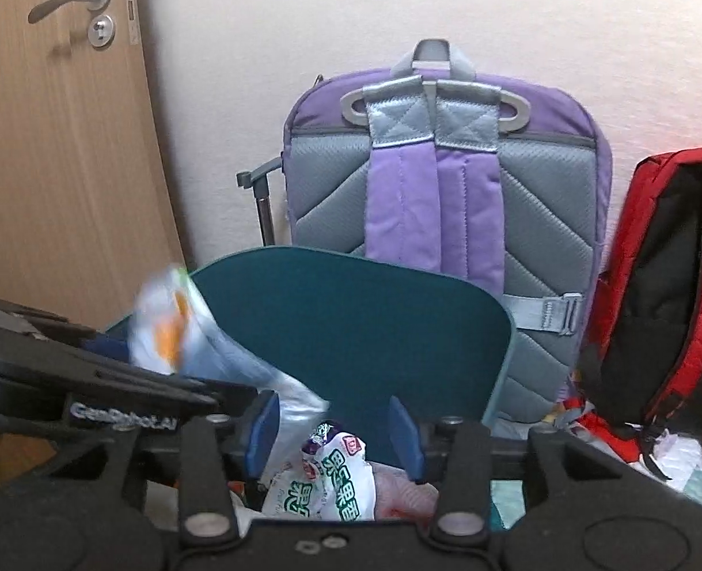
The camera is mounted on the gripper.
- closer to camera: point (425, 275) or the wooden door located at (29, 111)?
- point (425, 275)
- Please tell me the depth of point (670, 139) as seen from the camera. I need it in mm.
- ~390 millimetres
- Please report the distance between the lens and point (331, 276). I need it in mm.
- ~320 millimetres
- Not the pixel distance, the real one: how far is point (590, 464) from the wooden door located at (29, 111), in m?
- ~0.88 metres
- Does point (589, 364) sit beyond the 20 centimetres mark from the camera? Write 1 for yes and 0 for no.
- 1
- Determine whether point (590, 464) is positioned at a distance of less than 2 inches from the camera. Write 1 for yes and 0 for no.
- 0
